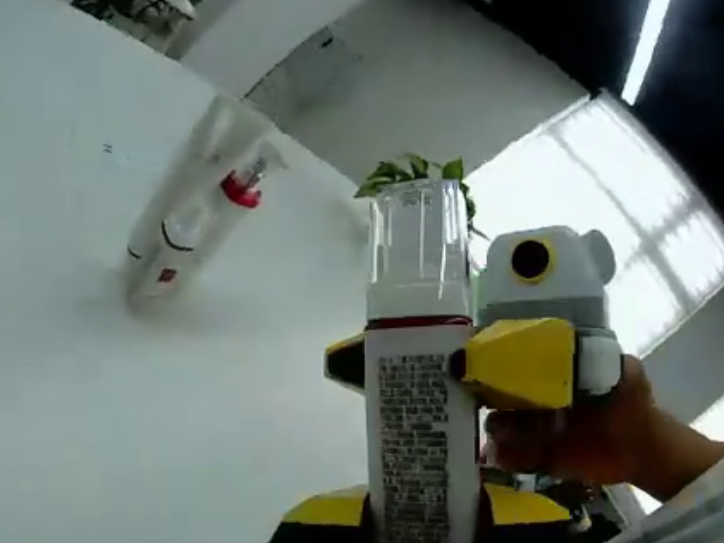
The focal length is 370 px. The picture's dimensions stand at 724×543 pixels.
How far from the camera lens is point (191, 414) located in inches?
9.91

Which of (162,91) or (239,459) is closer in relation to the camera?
(239,459)

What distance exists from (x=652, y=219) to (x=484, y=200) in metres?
1.227

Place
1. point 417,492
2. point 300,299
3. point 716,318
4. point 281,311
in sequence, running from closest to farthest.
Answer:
point 417,492, point 281,311, point 300,299, point 716,318

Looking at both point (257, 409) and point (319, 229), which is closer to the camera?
point (257, 409)

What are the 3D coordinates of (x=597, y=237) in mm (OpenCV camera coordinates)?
(141, -25, 188)

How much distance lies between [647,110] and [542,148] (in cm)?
99.3

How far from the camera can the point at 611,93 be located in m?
2.077

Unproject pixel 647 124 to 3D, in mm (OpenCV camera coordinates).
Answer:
(2050, -1224, 1949)

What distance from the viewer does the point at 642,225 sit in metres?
1.919

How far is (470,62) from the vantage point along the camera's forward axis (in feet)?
8.207

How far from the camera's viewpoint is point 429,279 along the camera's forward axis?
0.303 feet

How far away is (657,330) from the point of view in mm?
1790

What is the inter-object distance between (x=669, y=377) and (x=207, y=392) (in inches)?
104.40

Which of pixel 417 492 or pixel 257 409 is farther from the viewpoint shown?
pixel 257 409

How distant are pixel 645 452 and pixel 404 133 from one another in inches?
107.53

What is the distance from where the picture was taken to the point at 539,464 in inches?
6.75

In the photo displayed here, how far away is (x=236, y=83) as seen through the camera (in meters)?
2.413

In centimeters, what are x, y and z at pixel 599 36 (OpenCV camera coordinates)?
(165.7, -189.9, 190.0)

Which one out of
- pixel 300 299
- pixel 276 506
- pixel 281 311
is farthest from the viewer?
pixel 300 299

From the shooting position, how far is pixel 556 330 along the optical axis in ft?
0.291

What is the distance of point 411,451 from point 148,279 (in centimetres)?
25.5

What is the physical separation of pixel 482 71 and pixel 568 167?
1.035 metres
